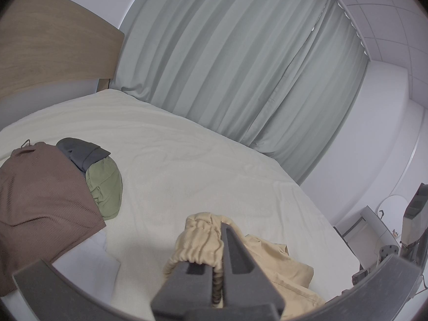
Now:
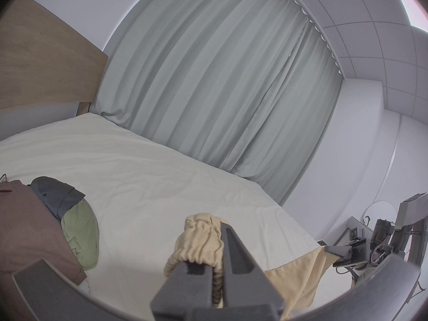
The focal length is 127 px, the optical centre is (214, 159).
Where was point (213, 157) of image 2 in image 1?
[232, 130]
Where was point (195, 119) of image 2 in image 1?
[215, 91]
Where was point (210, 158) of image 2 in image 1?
[230, 131]
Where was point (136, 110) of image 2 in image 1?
[156, 83]
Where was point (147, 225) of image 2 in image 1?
[169, 182]
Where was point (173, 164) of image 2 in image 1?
[194, 134]
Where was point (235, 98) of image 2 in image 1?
[256, 71]
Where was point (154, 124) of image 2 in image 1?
[174, 97]
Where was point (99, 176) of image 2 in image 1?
[123, 139]
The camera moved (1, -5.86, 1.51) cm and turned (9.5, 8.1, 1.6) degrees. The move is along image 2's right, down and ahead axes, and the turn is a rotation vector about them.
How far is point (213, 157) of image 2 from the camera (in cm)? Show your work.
Same point in image 1: (232, 130)
Lens distortion: small
Corrected for the turn = (232, 130) rotated by (-9.5, -8.1, -1.6) degrees = (213, 152)
Shift in y = 152 - 157 = -5 px, too small to triangulate
Estimated depth ≈ 133.8 cm
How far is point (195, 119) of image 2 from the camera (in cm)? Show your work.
Same point in image 1: (215, 91)
Lens distortion: too large to triangulate
Estimated depth ≈ 109.5 cm
